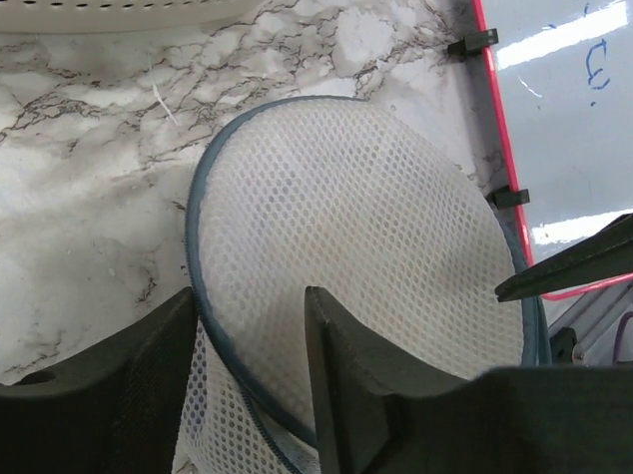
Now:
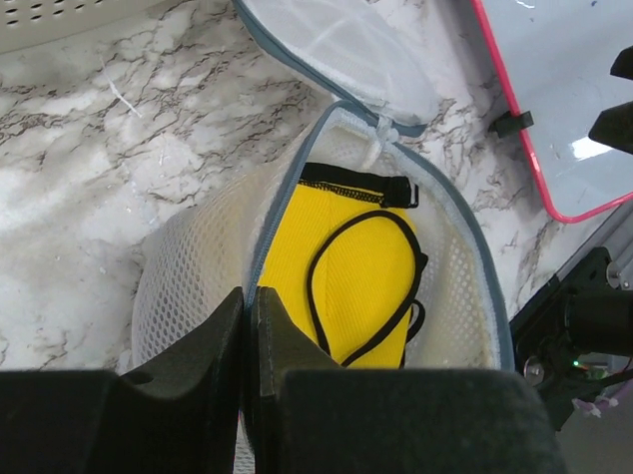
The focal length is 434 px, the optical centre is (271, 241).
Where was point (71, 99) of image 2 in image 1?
[113, 93]
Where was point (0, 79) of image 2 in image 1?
[47, 59]
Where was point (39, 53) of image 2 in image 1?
[90, 42]
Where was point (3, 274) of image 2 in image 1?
[8, 259]
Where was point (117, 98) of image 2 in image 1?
[157, 101]
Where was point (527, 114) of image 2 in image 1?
[525, 191]
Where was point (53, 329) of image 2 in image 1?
[49, 326]
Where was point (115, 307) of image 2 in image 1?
[117, 313]
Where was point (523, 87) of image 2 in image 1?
[524, 166]
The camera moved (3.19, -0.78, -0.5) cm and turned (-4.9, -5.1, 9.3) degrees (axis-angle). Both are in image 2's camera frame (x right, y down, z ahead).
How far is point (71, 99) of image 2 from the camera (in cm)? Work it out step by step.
Match in image 1: (113, 93)
Lens distortion: small
With the camera's turn undone = (113, 93) rotated by (4.9, 5.1, -9.3) degrees = (127, 80)
Shift in x = 127 - 71 = 56 px
Pixels from centre = 127 - 271 = -144 px
Depth = (focal length * move right - pixels from centre * move ahead) / shift = (434 * 3.19 - (-144) * (-0.5)) / 56 = (1384.46 - 72) / 56 = 1312.46 / 56 = 23.4 cm
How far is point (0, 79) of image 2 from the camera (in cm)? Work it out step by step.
Match in image 1: (47, 59)
Lens distortion: small
With the camera's turn undone = (47, 59) rotated by (4.9, 5.1, -9.3) degrees = (58, 59)
Shift in x = 58 - 0 = 58 px
Pixels from centre = 58 - 271 = -213 px
Depth = (focal length * move right - pixels from centre * move ahead) / shift = (434 * 3.19 - (-213) * (-0.5)) / 58 = (1384.46 - 106.5) / 58 = 1277.96 / 58 = 22.0 cm
